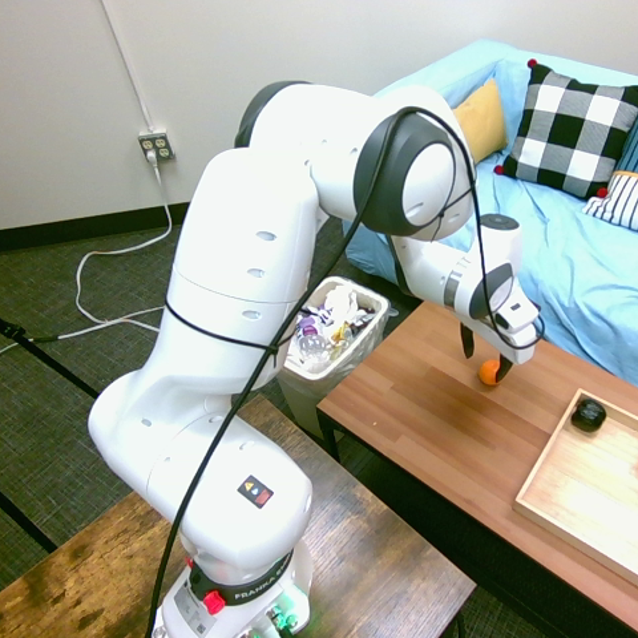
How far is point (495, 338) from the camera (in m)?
0.965
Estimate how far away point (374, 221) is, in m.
0.455
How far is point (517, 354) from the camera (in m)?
0.920
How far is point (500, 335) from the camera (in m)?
0.947
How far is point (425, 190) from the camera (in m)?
0.436
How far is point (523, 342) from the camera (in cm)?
90.9
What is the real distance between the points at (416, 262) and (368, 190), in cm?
40.4
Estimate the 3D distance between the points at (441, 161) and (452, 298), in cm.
39.3
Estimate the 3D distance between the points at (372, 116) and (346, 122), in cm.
2.3
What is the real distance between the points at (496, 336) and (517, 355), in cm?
5.7
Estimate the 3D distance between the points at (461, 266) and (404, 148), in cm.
40.5
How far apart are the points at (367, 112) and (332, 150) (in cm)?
4.4
